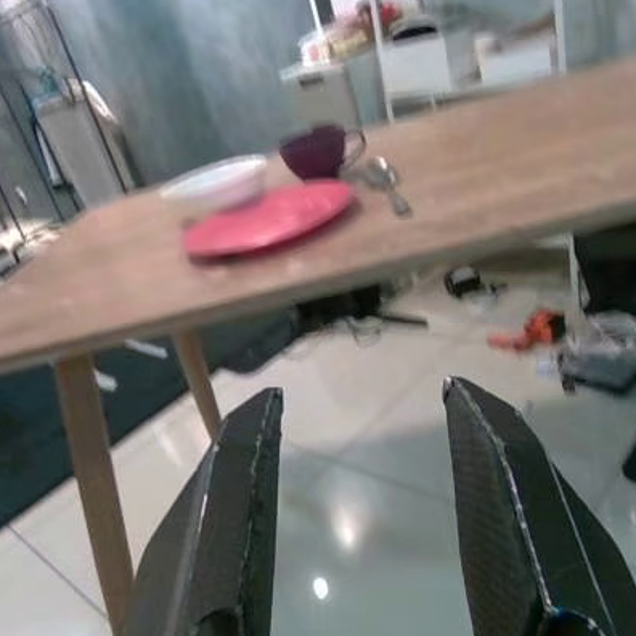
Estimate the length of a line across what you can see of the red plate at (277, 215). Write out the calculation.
Real size ≈ 20.9 cm
Edges: (184, 247), (350, 191)
Apparent size = √((350 - 184)² + (247 - 191)²) = 175 px
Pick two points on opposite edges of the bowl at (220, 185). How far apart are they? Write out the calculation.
Real size ≈ 13.4 cm
Edges: (169, 203), (263, 172)
Apparent size = √((263 - 169)² + (203 - 172)²) = 99 px
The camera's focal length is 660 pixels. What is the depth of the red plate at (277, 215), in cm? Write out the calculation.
Depth = focal length · real size / apparent size = 660 · 20.9 / 175 = 78.8 cm
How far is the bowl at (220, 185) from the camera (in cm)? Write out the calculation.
Depth = focal length · real size / apparent size = 660 · 13.4 / 99 = 89.3 cm
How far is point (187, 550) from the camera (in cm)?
7.2
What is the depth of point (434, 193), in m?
0.739
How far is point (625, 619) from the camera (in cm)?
6.5
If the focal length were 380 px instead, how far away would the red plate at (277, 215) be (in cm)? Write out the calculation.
Depth = focal length · real size / apparent size = 380 · 20.9 / 175 = 45.4 cm
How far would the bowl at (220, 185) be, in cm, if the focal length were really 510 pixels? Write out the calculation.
Depth = focal length · real size / apparent size = 510 · 13.4 / 99 = 69.0 cm
